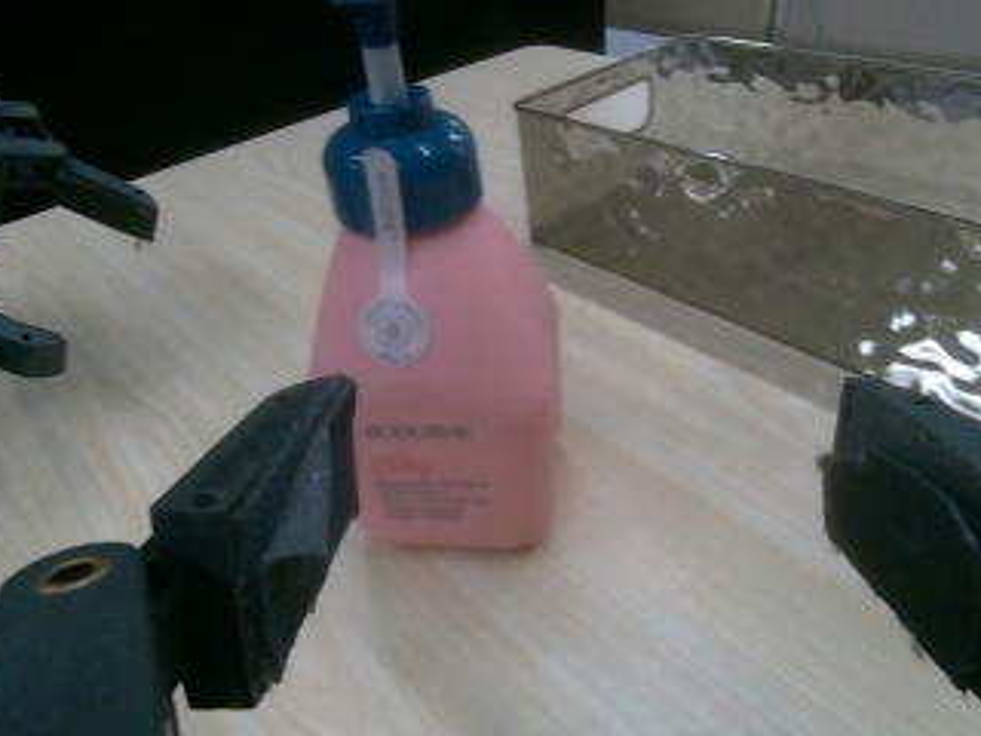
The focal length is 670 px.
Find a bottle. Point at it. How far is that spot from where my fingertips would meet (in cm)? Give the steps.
Where the fingertips would meet: pixel (581, 406), depth ≈ 11.2 cm
Bottle: pixel (449, 400), depth ≈ 17.5 cm
Forward = object depth - fingertip depth = 17.5 - 11.2 = 6.3 cm
Right of the fingertips ≈ -3.0 cm
Down from the fingertips ≈ 0.2 cm
Total distance = √(forward² + right² + down²) = √(6.3² + (-3.0)² + 0.2²) = 7.0 cm
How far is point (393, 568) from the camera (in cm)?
22.0
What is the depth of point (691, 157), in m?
0.270
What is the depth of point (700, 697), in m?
0.181
